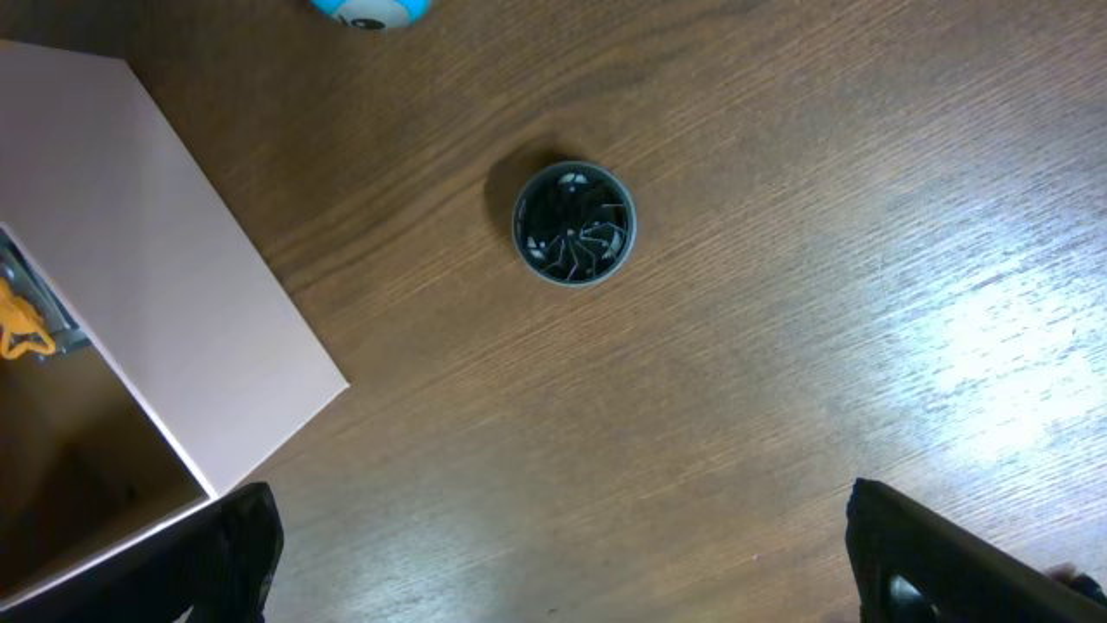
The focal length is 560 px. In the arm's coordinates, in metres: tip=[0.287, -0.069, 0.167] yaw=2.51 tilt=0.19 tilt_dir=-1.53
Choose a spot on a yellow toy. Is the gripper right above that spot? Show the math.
Yellow toy: at (28, 319)
Where the gripper would land: (593, 292)
Error right in the image ≈ -0.221 m
Error up in the image ≈ -0.007 m
Image right, in the arm's axes = (cos(yaw), sin(yaw)) = (cos(2.51), sin(2.51)) = (-0.807, 0.590)
Image up, in the arm's axes = (-sin(yaw), cos(yaw)) = (-0.590, -0.807)
Move = error right × image right + error up × image up = -0.221 × (-0.807, 0.590) + (-0.007) × (-0.590, -0.807) = (0.182, -0.125) m
Goal = tip + move = (0.287, -0.069) + (0.182, -0.125) = (0.469, -0.194) m
Length of the move = √(0.182² + (-0.125)²) = 0.221 m
Lined up (within 0.02 m)? 0.221 ≥ 0.02, so no
